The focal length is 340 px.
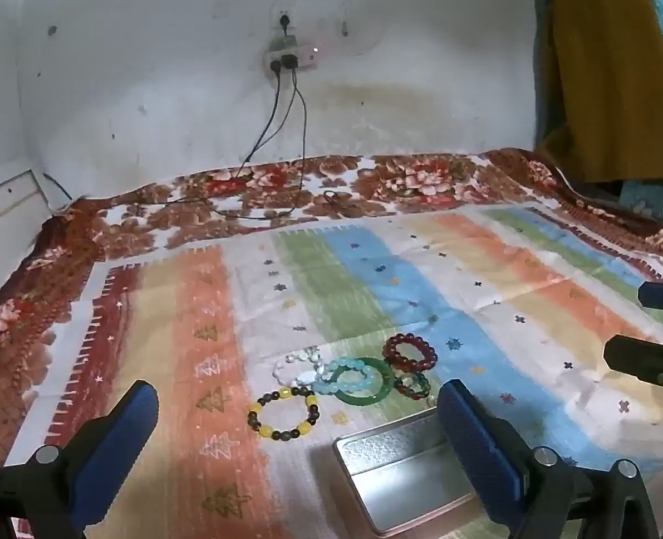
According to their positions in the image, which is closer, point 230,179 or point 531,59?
point 230,179

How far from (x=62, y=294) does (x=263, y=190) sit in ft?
2.17

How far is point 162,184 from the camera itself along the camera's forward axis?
1.03 metres

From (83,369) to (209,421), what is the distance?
23.1cm

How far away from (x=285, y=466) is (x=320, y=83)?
3.740ft

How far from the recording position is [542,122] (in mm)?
1321

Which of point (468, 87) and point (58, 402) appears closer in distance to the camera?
point (58, 402)

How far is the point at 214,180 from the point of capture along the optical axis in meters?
1.06

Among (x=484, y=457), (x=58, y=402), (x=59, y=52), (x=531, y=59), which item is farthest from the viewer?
(x=531, y=59)

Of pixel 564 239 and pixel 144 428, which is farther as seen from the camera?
pixel 564 239

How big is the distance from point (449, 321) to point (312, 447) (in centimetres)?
28.8

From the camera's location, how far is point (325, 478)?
275 mm

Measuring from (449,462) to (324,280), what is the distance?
0.39 m

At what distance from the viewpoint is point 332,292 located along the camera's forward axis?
56.9cm

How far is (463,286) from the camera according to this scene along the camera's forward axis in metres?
0.58

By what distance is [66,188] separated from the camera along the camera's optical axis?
945 millimetres

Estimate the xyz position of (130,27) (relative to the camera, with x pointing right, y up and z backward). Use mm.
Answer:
(-636, 828, -782)

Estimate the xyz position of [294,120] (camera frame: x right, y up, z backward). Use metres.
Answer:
(-0.117, 0.517, -1.101)

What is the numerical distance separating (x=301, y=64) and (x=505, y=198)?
83.2 centimetres

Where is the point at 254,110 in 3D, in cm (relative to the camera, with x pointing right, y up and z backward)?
(-24.9, 54.1, -104.8)

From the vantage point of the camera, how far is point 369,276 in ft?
2.02

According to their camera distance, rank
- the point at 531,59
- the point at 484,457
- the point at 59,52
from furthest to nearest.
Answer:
the point at 531,59 > the point at 59,52 > the point at 484,457

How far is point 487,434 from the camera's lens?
78mm
